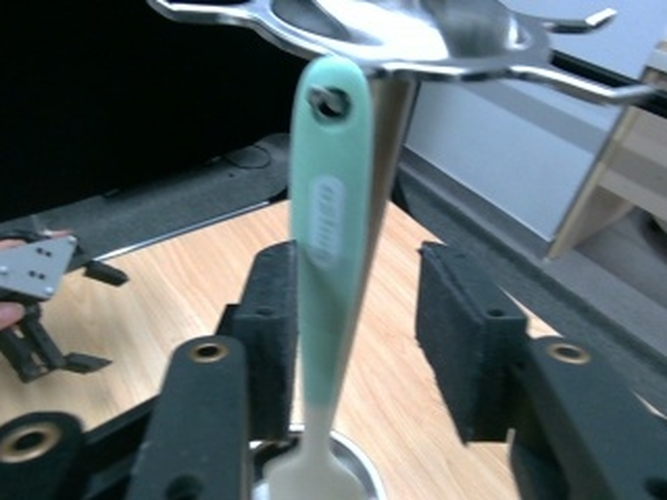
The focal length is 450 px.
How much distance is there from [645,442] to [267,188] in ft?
5.864

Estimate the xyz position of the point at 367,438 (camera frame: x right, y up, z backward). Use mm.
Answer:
(33, -184, -442)

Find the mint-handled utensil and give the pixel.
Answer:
(328, 240)

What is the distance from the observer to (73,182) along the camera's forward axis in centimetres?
149.9

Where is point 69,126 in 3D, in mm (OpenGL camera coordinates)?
(-822, 387, -1381)

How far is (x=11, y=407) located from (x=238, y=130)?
60.24 inches

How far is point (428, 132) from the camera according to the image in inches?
73.47

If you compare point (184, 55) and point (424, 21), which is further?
point (184, 55)

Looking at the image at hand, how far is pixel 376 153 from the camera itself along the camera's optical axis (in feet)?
0.479

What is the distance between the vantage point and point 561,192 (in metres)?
1.489

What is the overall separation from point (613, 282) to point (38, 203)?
1956 millimetres

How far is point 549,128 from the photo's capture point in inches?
57.14

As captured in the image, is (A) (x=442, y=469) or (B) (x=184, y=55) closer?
(A) (x=442, y=469)

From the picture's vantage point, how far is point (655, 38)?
1.121m

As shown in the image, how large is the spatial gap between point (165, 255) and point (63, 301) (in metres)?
0.133

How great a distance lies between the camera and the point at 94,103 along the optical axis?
4.563 feet

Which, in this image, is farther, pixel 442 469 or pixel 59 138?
pixel 59 138

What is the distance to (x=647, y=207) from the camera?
1.330m
